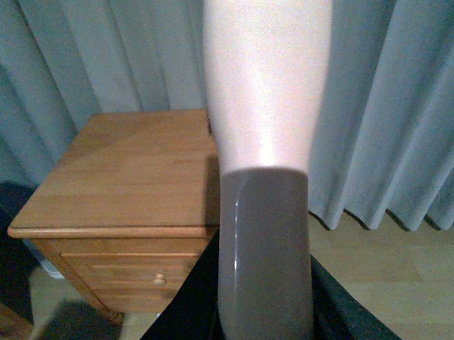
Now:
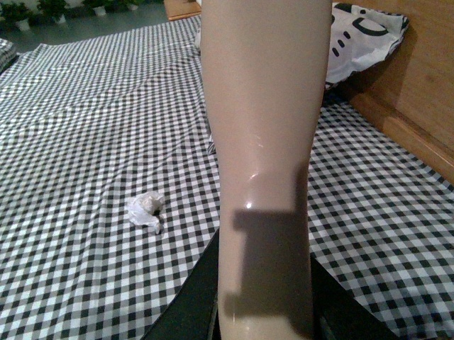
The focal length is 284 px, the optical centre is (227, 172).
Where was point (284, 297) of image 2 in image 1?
on the gripper
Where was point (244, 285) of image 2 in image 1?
moved
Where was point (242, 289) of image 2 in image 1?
moved
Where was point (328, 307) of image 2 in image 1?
on the gripper
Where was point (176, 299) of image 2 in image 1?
on the gripper
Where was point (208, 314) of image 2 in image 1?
on the gripper
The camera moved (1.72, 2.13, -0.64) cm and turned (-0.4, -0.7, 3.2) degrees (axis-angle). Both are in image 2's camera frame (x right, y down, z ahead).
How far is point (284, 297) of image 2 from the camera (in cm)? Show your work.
Same point in image 1: it moves with the camera, so can't triangulate
Estimated depth ≈ 6.5 cm
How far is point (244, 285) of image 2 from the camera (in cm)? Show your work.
Same point in image 1: it moved, so can't triangulate
Estimated depth ≈ 6.6 cm
